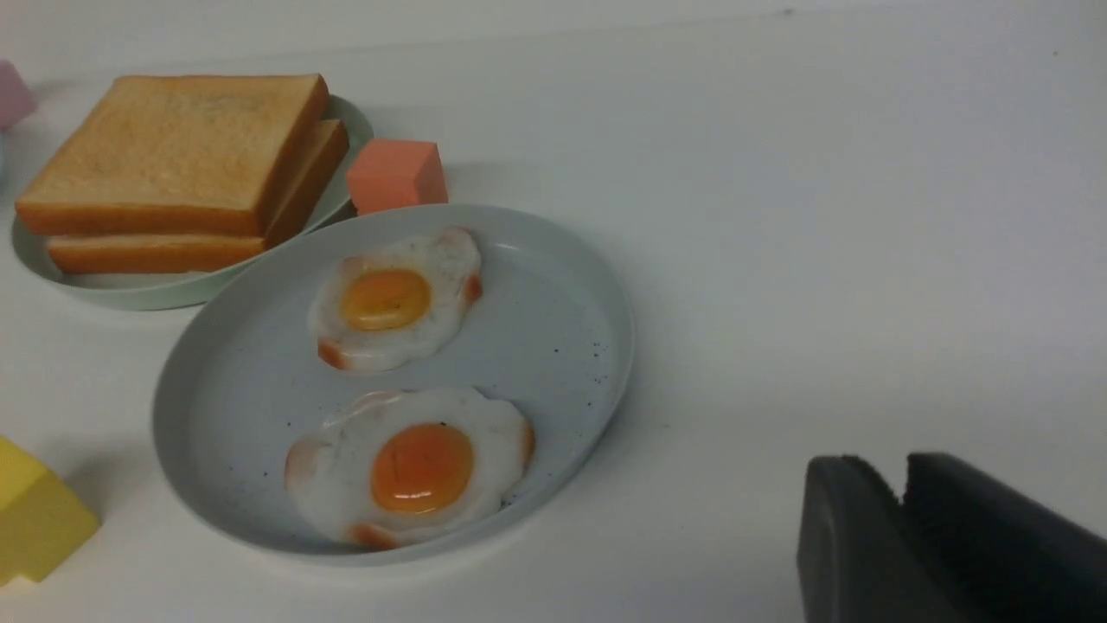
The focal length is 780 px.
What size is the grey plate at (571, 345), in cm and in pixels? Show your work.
True size ≈ 18.4 cm
Edge pixels: (153, 439), (634, 336)
Size in pixels = √((634 − 153)² + (439 − 336)²) = 492 px
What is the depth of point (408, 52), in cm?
55.4
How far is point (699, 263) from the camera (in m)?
0.36
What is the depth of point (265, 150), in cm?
38.8
